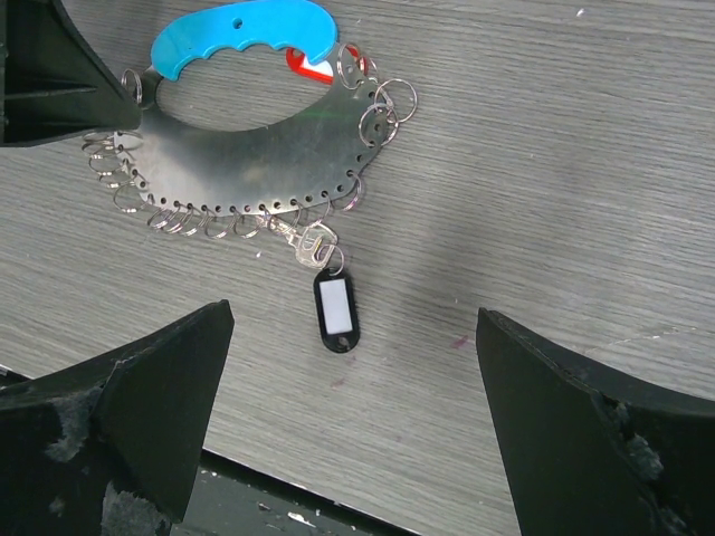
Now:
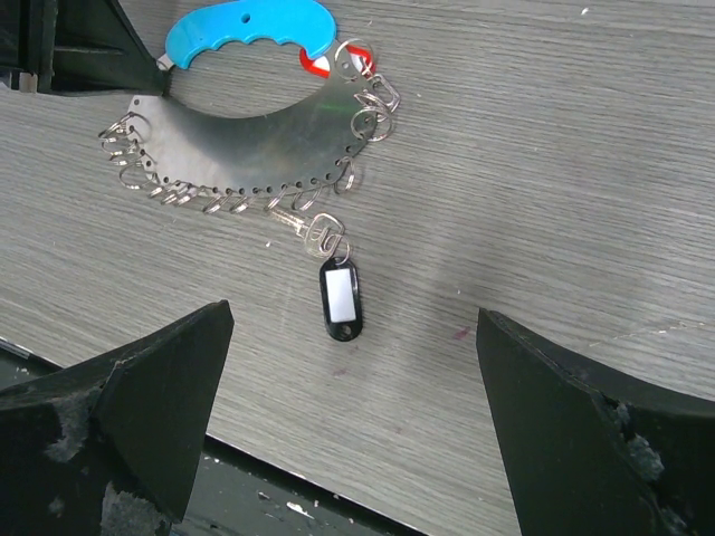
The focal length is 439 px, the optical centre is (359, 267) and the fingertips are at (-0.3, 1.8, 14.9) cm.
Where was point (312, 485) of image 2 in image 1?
[312, 494]
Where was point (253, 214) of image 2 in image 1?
[243, 225]
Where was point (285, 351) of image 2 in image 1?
[280, 363]
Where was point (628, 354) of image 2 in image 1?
[623, 359]
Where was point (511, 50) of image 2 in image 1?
[505, 53]
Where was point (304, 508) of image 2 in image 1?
[306, 517]
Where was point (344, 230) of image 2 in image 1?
[338, 240]
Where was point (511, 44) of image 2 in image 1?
[505, 46]
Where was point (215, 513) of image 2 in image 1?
[214, 525]
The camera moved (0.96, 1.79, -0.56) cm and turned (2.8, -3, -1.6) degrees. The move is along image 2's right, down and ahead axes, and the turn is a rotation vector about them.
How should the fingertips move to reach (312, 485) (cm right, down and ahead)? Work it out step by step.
In image 1: (312, 494)
Lens distortion: small
With the camera's turn undone = (312, 494) rotated by (-2.8, 3, 1.6) degrees = (327, 520)
Disparity in y = 520 − 485 = 35 px
Pixels from centre = 520 − 267 = 253 px
Depth = (focal length × move down − pixels from centre × move ahead) ÷ disparity = (439 × 1.79 − 253 × (-0.56)) ÷ 35 = (785.81 − (-141.68)) ÷ 35 = 927.49 ÷ 35 = 26.5 cm
Right of the camera ≈ -2.9 cm
Down from the camera ≈ 13.3 cm
Offset = (right, down, depth) − fingertips = (-2.9, 13.3, 26.5) − (-0.3, 1.8, 14.9) = (-2.6, 11.5, 11.6) cm
If I closed now, would that point be between the fingertips? no
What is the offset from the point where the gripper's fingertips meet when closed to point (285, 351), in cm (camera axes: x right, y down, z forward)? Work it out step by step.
In image 1: (280, 363)
Lens distortion: small
With the camera's turn undone = (280, 363) rotated by (-2.8, 3, 1.6) degrees = (300, 383)
Disparity in y = 383 − 351 = 32 px
Pixels from centre = 383 − 267 = 116 px
Depth = (focal length × move down − pixels from centre × move ahead) ÷ disparity = (439 × 1.79 − 116 × (-0.56)) ÷ 32 = (785.81 − (-64.96)) ÷ 32 = 850.77 ÷ 32 = 26.6 cm
Right of the camera = (x − centre x) × depth ÷ focal length = (285 − 359) × 26.6 ÷ 439 = -4.5 cm
Down from the camera = (y − centre y) × depth ÷ focal length = (351 − 267) × 26.6 ÷ 439 = 5.1 cm
Offset = (right, down, depth) − fingertips = (-4.5, 5.1, 26.6) − (-0.3, 1.8, 14.9) = (-4.2, 3.3, 11.7) cm
If I closed now, would that point be between the fingertips? no
